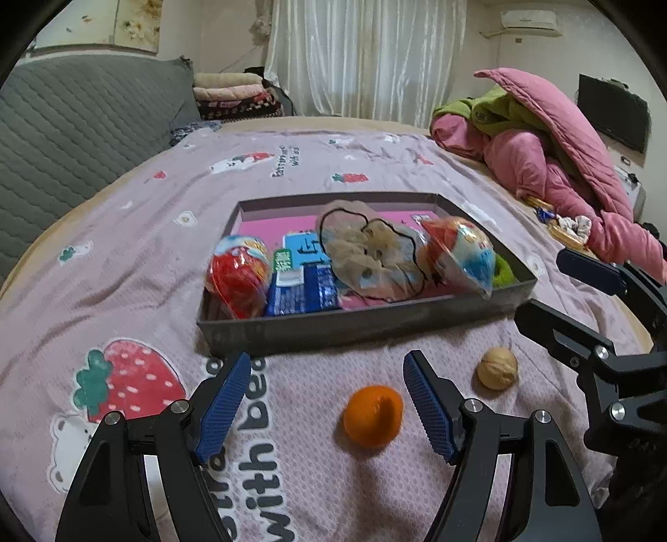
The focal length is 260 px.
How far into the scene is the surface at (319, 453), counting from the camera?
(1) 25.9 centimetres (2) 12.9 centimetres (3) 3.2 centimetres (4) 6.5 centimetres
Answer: 2
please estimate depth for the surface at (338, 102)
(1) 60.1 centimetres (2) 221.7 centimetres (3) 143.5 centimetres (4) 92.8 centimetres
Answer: 2
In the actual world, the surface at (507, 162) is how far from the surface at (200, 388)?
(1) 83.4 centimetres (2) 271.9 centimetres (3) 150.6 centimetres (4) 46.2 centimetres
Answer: 1
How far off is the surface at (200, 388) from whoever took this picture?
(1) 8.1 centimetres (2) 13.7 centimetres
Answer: 1
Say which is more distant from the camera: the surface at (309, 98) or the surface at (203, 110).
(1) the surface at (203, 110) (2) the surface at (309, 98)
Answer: 2
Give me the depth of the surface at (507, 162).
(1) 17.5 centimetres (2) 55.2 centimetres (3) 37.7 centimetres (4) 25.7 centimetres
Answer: 2
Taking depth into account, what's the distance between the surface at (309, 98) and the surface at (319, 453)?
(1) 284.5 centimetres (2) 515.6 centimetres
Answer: 1
